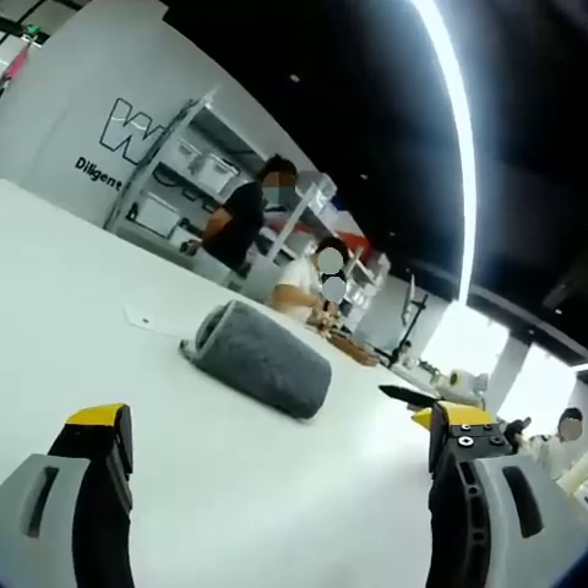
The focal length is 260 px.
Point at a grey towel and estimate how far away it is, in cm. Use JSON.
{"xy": [240, 348], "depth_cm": 31.4}
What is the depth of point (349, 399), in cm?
53.6
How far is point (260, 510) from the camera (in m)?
0.139
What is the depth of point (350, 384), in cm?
69.5
